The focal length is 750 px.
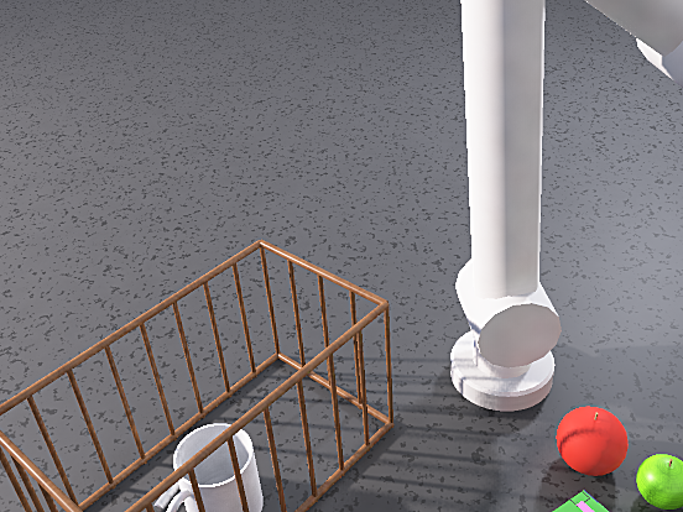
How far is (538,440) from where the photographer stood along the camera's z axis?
0.95m

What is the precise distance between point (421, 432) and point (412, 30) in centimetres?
149.7

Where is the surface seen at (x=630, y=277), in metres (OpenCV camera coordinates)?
(0.456, 0.034, 1.198)

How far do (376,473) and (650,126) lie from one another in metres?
1.06

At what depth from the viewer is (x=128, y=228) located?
1415 millimetres

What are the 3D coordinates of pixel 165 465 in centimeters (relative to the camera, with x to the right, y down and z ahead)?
(-22.3, 26.5, 95.5)

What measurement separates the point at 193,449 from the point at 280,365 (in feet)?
0.76

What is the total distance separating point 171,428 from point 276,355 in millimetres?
189

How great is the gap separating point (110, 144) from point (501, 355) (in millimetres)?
1124

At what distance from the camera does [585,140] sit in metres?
1.57

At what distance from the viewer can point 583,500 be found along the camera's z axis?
0.84 metres

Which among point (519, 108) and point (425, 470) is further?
point (425, 470)

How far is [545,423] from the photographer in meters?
0.97

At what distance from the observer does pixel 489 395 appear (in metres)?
0.98

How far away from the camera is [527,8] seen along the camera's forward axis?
0.71 m

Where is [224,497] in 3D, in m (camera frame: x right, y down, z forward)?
(-0.128, 0.264, 0.826)

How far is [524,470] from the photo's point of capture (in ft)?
3.00

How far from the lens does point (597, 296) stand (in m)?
1.17

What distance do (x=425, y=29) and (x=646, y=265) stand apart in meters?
1.20
